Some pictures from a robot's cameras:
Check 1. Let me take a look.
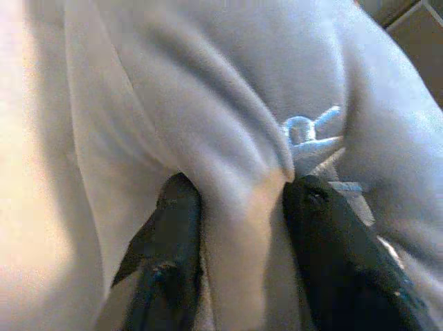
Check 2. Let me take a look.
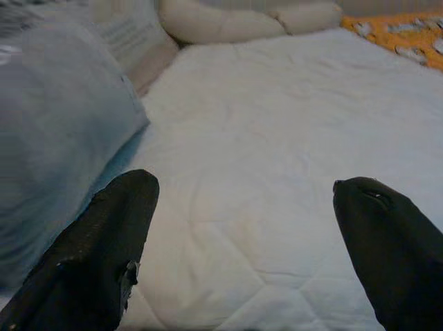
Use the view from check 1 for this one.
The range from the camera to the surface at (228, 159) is 3.3 inches.
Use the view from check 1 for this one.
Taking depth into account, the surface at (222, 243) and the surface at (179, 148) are 1.2 inches apart.
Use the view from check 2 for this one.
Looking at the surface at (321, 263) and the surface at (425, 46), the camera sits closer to the surface at (321, 263).
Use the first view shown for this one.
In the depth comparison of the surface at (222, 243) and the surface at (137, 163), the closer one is the surface at (222, 243).
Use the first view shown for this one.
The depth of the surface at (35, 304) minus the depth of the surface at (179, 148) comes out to 2.6 inches.
